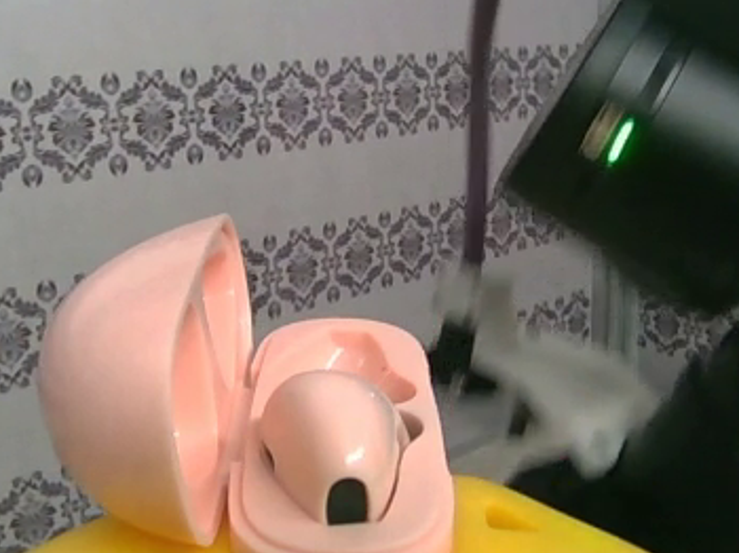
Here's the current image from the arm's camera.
i need the depth for the tiny pale-pink stemmed earbud @ (336, 437)
Report lengths in cm. Roughly is fine.
7 centimetres, roughly.
